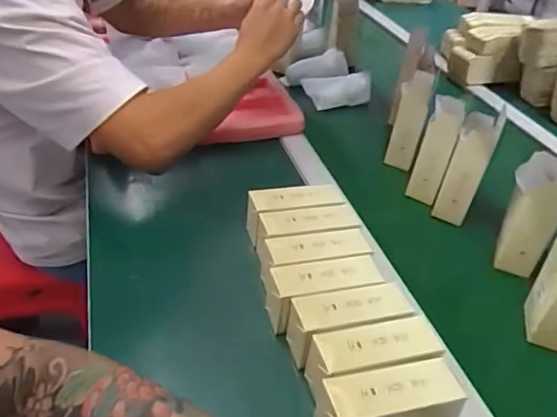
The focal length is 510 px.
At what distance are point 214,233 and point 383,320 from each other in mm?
311

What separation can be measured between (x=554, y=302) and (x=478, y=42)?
0.695 meters

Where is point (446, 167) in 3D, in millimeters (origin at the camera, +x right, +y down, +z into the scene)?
(222, -55, 672)

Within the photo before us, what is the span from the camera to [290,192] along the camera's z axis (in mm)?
608

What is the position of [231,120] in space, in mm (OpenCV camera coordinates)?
(-74, -138, 802)

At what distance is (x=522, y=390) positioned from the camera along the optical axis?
57.9cm

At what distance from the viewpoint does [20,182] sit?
0.707m

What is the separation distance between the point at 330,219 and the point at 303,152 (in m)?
0.266

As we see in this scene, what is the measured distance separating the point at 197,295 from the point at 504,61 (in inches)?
29.74

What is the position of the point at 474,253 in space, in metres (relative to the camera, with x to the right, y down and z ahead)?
(0.254, 0.058, 0.658)

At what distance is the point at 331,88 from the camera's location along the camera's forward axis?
92.1 cm

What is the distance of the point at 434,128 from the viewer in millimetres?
669

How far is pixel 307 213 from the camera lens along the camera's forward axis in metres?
0.578

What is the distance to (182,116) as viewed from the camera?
597mm

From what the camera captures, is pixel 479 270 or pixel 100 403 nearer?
pixel 100 403

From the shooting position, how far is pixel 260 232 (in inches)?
22.62

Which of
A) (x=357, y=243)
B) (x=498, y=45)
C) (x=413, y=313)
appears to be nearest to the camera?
(x=413, y=313)

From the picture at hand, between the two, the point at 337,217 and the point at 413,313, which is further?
the point at 337,217

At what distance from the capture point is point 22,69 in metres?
0.569

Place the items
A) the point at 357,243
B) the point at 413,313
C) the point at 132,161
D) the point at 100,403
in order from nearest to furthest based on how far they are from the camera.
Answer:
the point at 100,403 → the point at 413,313 → the point at 357,243 → the point at 132,161

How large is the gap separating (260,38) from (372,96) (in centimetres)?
25.8

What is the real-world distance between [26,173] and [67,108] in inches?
7.44
